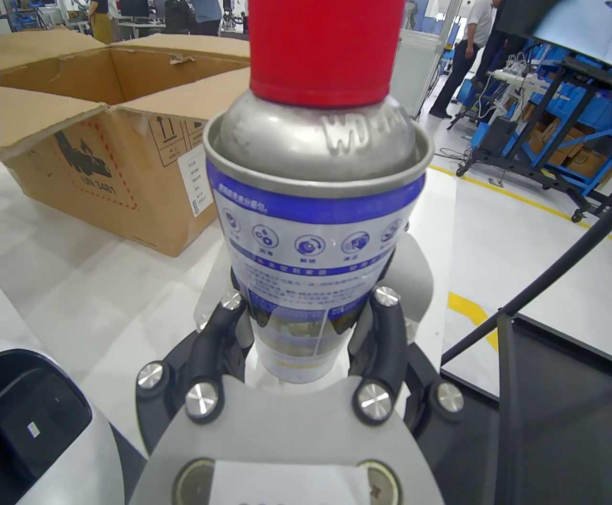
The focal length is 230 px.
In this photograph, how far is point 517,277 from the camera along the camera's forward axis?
3.746ft

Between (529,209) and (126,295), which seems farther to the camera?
(529,209)

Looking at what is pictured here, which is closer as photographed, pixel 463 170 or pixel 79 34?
pixel 79 34

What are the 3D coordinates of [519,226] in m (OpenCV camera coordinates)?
(1.556, -0.120, 1.482)

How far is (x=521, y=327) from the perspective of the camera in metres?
0.467

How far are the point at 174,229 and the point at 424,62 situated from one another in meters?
3.414

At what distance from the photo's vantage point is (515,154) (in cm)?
189.9

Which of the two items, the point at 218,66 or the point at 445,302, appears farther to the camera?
the point at 218,66

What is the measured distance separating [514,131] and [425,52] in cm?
142.3

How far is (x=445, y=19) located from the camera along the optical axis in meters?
2.172

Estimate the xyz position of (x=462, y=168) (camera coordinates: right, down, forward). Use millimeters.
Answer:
(1418, -653, 1877)

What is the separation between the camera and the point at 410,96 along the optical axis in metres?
2.708

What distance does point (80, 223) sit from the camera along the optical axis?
0.959 feet

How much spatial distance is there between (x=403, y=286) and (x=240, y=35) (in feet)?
15.988

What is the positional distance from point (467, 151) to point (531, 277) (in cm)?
183.0

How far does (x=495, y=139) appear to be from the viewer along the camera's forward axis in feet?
6.083

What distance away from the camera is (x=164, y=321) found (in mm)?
215
